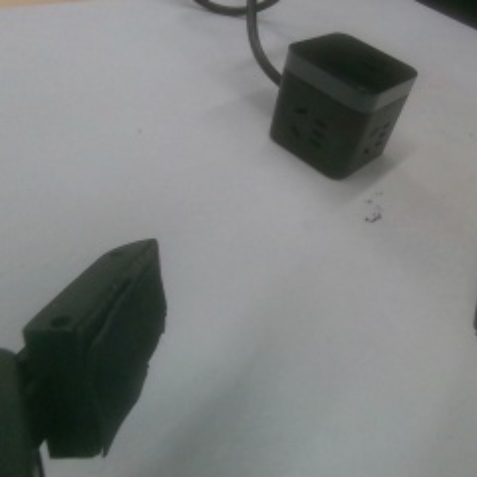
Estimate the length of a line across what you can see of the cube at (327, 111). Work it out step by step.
Physical size ~ 7.7 cm
Opposite edges: (304, 160), (362, 42)
Size in the image = sqrt((362 - 304)**2 + (160 - 42)**2) = 131 px
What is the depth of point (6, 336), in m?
0.148
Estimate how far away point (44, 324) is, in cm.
6.1
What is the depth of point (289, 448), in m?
0.144
